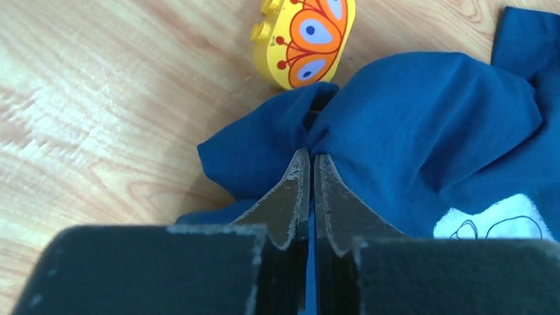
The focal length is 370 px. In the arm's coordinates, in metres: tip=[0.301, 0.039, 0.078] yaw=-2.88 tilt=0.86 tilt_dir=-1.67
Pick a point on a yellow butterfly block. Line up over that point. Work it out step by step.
Yellow butterfly block: pixel (300, 35)
Going straight down, the gripper lands at: (267, 134)
Error right in the picture ≈ 0.007 m
Error up in the picture ≈ 0.054 m
Picture right, in the arm's axes = (cos(yaw), sin(yaw)) = (cos(-2.88), sin(-2.88)) = (-0.966, -0.259)
Picture up, in the arm's axes = (-sin(yaw), cos(yaw)) = (0.259, -0.966)
Move = error right · picture right + error up · picture up = 0.007 · (-0.966, -0.259) + 0.054 · (0.259, -0.966) = (0.007, -0.054) m
Goal = tip + move = (0.301, 0.039) + (0.007, -0.054) = (0.308, -0.015) m
Distance to move = √(0.007² + (-0.054)²) = 0.054 m
Lined up to begin with (within 0.02 m)? 0.054 ≥ 0.02, so no
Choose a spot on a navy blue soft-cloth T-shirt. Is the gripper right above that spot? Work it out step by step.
Navy blue soft-cloth T-shirt: pixel (476, 147)
Going straight down, the gripper lands at: (267, 134)
Error right in the picture ≈ 0.125 m
Error up in the picture ≈ -0.009 m
Picture right, in the arm's axes = (cos(yaw), sin(yaw)) = (cos(-2.88), sin(-2.88)) = (-0.966, -0.259)
Picture up, in the arm's axes = (-sin(yaw), cos(yaw)) = (0.259, -0.966)
Move = error right · picture right + error up · picture up = 0.125 · (-0.966, -0.259) + (-0.009) · (0.259, -0.966) = (-0.123, -0.024) m
Goal = tip + move = (0.301, 0.039) + (-0.123, -0.024) = (0.178, 0.015) m
Distance to move = √((-0.123)² + (-0.024)²) = 0.125 m
Lined up (within 0.02 m)? 0.125 ≥ 0.02, so no
